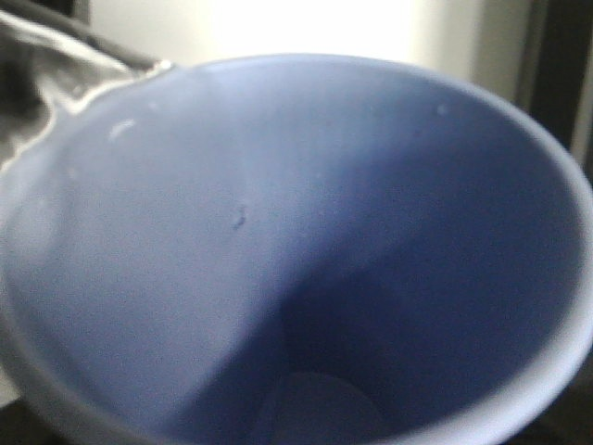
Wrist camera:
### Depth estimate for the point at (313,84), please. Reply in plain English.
The depth of the point at (313,84) is 0.109 m.

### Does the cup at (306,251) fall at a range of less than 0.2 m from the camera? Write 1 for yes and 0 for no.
1

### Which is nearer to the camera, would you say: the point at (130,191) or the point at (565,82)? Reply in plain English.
Of the point at (130,191) and the point at (565,82), the lower depth value goes to the point at (130,191).

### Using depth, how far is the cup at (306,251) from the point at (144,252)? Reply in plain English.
From the cup at (306,251) to the point at (144,252) it is 0.048 m.

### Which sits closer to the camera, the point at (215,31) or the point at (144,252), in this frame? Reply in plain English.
In this photo, of the point at (215,31) and the point at (144,252), the one closer to the camera is the point at (144,252).

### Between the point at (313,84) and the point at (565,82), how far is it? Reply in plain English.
Going straight from the point at (565,82) to the point at (313,84) covers 0.180 m.

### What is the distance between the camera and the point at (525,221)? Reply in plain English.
From the lens, the point at (525,221) is about 0.084 m away.

